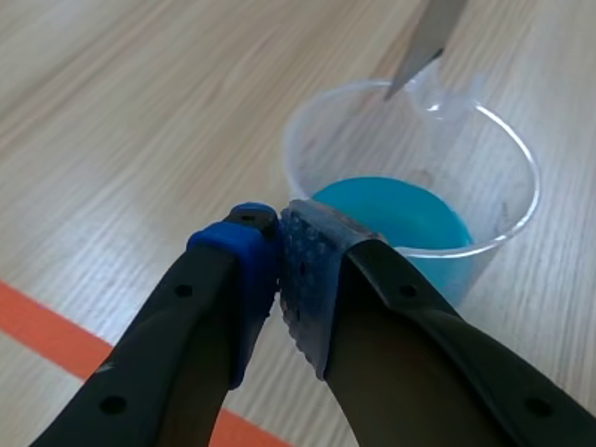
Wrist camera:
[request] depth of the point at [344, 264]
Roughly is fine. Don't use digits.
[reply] three inches
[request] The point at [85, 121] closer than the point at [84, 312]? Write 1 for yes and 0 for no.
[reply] 0
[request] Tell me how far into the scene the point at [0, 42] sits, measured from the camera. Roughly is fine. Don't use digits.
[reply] sixteen inches
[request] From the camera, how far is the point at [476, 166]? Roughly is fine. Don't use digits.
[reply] ten inches
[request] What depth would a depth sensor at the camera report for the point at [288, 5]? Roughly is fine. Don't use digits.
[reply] eighteen inches
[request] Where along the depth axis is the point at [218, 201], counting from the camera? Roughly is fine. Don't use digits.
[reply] thirteen inches
